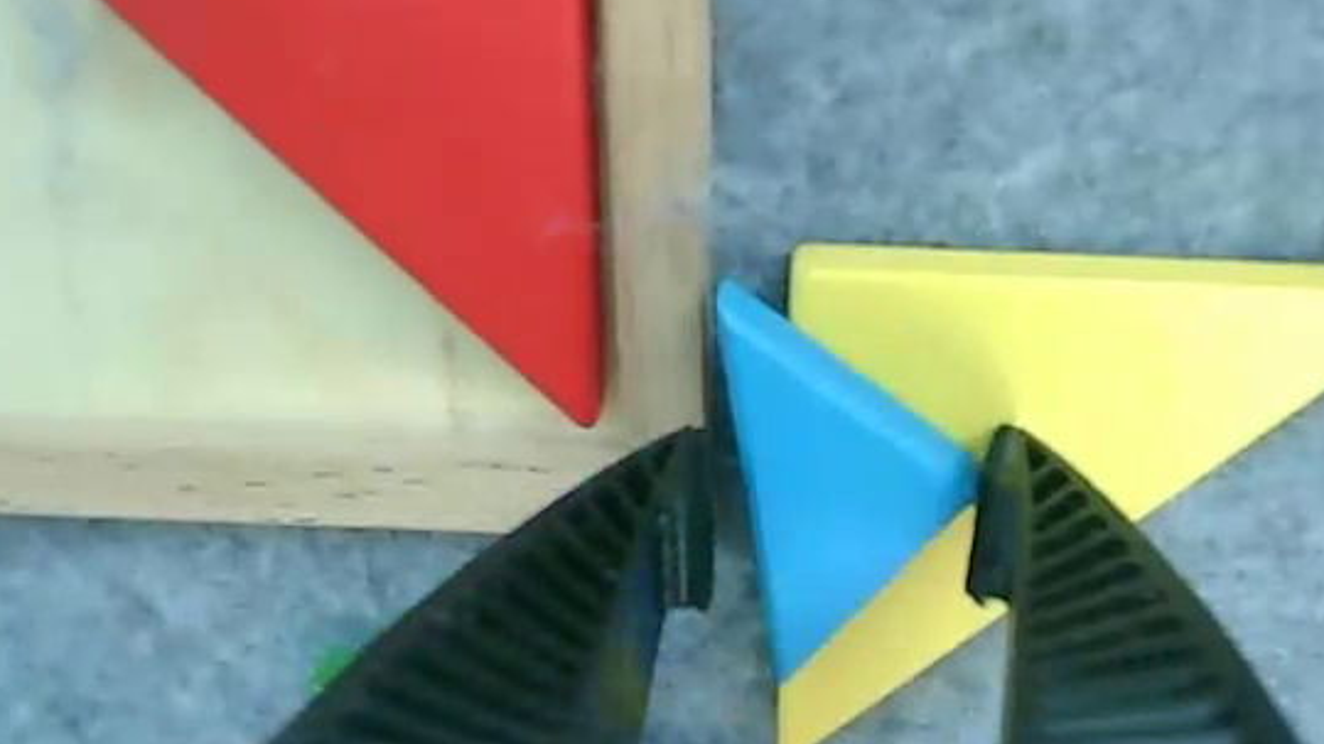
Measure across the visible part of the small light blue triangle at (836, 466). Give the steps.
True size ~ 2.3 cm
Endpoints: (745, 483), (958, 444)
Size in the image = sqrt((958 - 745)**2 + (483 - 444)**2) = 217 px
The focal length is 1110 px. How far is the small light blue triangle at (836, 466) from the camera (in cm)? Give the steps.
Distance = focal length * true size / size in the image = 1110 * 2.3 / 217 = 11.8 cm
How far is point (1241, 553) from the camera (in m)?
0.134
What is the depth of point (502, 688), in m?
0.086
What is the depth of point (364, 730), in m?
0.081
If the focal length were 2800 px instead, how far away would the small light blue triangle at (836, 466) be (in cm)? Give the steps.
Distance = focal length * true size / size in the image = 2800 * 2.3 / 217 = 29.7 cm
